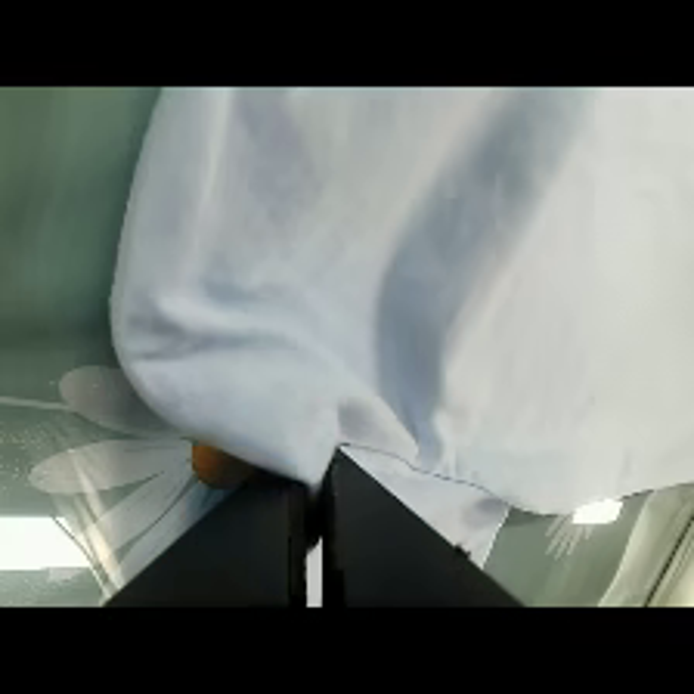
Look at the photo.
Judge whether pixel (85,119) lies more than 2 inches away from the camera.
Yes.
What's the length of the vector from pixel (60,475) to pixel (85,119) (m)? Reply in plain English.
distance from pixel (60,475) to pixel (85,119) is roughly 0.08 metres
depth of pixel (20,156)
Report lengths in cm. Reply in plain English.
In camera coordinates, pixel (20,156) has a depth of 14 centimetres.
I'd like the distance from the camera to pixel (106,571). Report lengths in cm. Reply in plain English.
From the viewpoint of this photo, pixel (106,571) is 19 centimetres away.
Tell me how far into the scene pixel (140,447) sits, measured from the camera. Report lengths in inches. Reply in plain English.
Measured from the camera, pixel (140,447) is 7 inches away.
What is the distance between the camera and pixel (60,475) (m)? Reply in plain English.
Pixel (60,475) appears at a camera distance of 0.17 metres.
